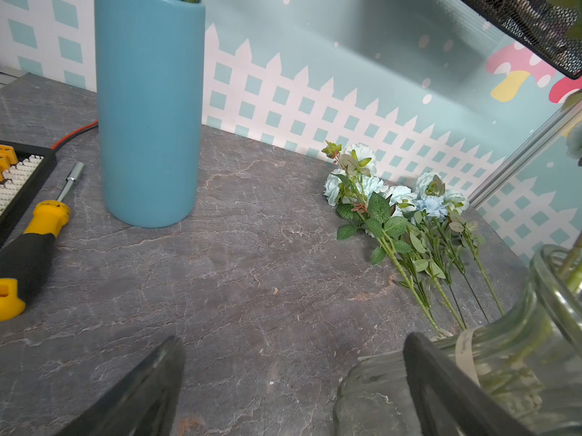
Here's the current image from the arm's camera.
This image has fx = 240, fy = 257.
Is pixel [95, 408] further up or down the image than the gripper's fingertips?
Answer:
down
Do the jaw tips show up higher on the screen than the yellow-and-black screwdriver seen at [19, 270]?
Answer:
no
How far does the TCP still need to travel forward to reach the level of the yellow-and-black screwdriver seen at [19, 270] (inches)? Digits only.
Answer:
3.4
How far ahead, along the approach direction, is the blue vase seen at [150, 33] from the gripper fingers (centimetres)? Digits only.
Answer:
14.1
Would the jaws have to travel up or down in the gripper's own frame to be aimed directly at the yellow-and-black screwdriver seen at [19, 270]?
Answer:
down
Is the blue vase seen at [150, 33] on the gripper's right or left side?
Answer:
left
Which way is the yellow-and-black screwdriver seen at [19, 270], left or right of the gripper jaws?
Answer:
left
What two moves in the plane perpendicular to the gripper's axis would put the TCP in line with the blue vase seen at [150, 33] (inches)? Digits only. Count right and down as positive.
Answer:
[-3.9, -4.5]
